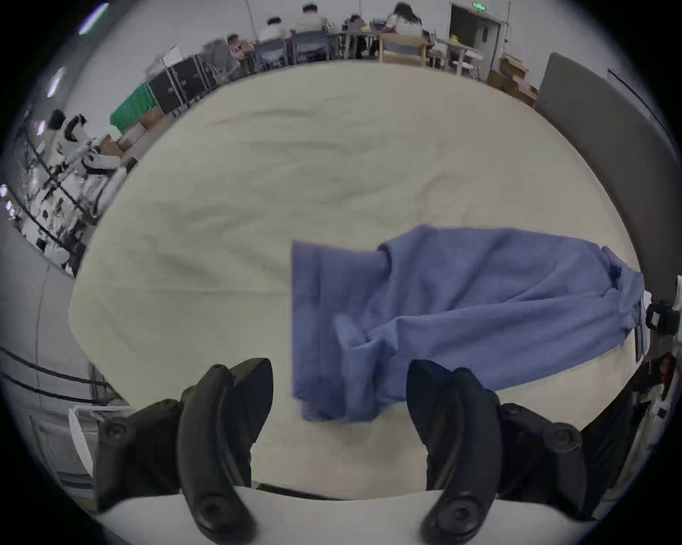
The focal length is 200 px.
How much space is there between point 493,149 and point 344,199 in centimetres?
34.6

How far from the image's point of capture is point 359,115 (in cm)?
32.7

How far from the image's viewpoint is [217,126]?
0.390 meters

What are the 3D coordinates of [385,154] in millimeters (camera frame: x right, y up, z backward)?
(66, 177, -263)

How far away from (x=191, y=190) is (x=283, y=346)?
31.7 cm

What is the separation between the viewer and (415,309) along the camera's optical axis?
6.87 inches

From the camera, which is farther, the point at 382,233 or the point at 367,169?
the point at 367,169

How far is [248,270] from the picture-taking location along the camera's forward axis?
208mm

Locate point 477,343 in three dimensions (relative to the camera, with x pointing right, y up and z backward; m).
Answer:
(0.130, -0.067, -0.156)

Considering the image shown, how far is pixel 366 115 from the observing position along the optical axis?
0.326 metres

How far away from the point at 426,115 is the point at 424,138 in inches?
5.05

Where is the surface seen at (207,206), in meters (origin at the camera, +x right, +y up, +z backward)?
(-0.202, 0.101, -0.252)

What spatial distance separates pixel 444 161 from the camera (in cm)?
25.6

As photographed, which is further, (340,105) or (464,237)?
(340,105)

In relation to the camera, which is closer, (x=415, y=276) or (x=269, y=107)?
(x=415, y=276)

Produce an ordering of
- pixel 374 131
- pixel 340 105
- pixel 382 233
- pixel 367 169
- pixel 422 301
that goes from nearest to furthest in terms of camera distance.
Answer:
pixel 422 301 → pixel 382 233 → pixel 367 169 → pixel 374 131 → pixel 340 105

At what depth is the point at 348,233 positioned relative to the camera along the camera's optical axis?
21.1 cm

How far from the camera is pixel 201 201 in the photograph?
259 millimetres

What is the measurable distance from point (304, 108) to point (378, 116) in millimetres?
176

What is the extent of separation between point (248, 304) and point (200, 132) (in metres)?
0.588

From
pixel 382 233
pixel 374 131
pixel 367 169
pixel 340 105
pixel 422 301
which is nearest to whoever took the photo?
pixel 422 301

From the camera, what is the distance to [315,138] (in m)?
0.293

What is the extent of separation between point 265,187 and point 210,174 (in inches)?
5.85
